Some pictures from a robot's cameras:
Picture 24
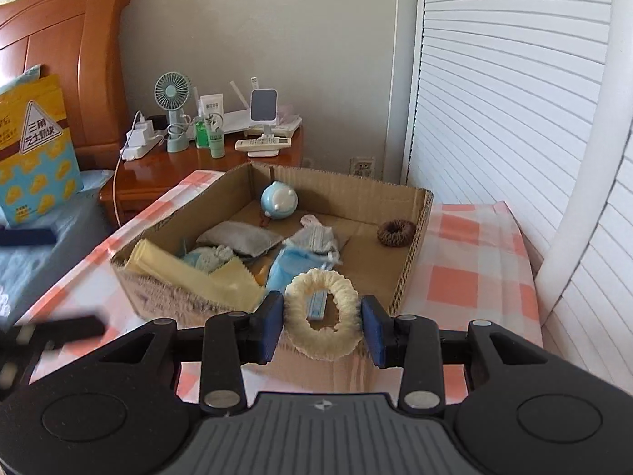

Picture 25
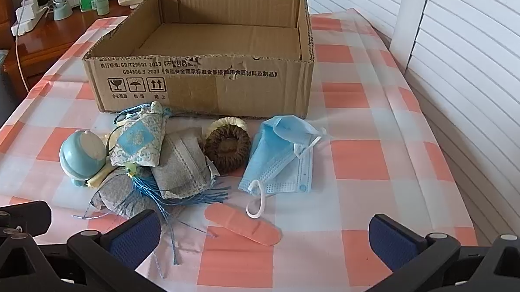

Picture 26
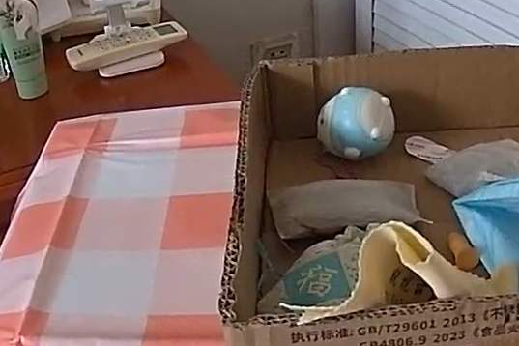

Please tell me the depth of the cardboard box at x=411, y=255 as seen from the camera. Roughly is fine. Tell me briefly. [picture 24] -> 28 centimetres or so.
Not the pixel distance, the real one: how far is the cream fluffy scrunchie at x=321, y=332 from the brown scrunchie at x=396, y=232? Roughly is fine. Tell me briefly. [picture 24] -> Roughly 28 centimetres.
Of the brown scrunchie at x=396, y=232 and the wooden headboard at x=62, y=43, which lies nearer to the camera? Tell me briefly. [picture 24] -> That's the brown scrunchie.
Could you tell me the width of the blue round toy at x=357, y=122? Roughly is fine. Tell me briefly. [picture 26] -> My estimate is 5 centimetres.
